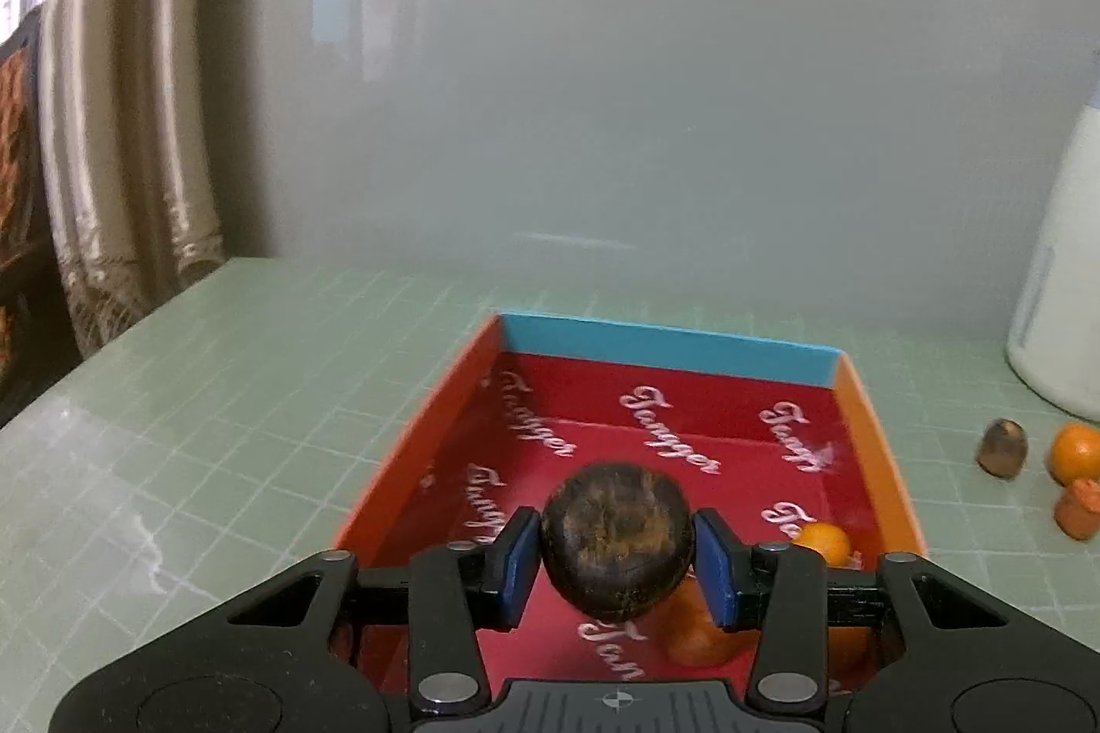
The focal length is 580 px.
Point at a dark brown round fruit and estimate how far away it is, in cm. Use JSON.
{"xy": [616, 526], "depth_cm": 13.5}
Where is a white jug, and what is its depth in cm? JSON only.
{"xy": [1084, 341], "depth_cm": 30.0}
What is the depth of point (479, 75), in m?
0.43
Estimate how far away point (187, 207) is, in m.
0.46
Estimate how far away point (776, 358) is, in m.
0.27
